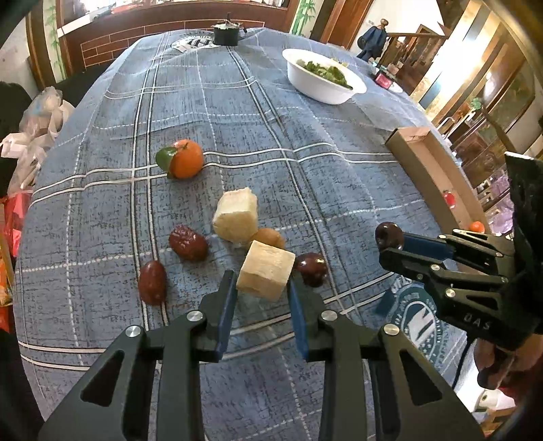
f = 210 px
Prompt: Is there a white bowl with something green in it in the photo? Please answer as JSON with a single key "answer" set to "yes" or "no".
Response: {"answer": "yes"}

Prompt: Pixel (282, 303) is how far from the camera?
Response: Roughly 0.149 metres.

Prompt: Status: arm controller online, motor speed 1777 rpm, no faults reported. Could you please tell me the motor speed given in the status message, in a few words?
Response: 1777 rpm

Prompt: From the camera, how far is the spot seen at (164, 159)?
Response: I'd estimate 0.151 metres.

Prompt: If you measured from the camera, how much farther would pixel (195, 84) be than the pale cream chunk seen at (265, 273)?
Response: Pixel (195, 84) sits 0.137 metres further back.

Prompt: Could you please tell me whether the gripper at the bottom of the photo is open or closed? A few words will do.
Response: Partly open, around a pale chunk

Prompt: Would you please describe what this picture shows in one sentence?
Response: A black gripper holds a pale, cream-coloured chunk above a blue-grey cloth with several small round objects on it, while another black robotic gripper reaches in from the right and a white bowl of something green sits further back.

